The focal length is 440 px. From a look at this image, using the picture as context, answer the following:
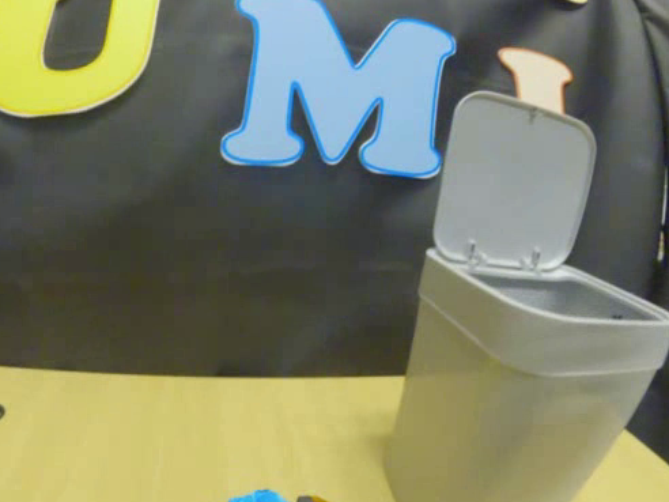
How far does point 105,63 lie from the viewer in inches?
21.61

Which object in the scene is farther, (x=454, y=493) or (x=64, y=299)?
(x=64, y=299)

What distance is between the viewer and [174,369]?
0.709 m

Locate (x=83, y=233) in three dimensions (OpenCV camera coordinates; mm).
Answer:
(-388, -44, 601)

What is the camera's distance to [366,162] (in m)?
0.719

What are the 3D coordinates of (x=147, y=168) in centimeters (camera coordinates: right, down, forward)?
(-27.7, -15.2, 61.1)

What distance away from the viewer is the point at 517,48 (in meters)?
0.797

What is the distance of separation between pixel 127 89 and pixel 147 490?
25.53 inches

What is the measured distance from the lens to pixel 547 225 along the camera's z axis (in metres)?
0.546

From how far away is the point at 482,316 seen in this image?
0.340 metres

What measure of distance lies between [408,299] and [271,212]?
1.029 feet

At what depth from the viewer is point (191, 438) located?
540mm

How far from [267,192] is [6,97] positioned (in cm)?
46.8

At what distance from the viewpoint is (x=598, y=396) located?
0.323 metres

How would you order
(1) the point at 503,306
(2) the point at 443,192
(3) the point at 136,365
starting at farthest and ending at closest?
(3) the point at 136,365
(2) the point at 443,192
(1) the point at 503,306

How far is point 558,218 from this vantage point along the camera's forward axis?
0.547 m

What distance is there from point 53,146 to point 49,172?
0.047 m

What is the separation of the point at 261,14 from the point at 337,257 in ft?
1.590

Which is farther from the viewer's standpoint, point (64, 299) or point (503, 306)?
point (64, 299)

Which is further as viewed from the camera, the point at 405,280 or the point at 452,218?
the point at 405,280

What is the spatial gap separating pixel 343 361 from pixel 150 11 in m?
0.782

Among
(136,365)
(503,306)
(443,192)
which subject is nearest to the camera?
(503,306)

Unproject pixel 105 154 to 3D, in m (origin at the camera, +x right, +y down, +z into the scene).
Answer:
(-0.338, -0.180, 0.584)
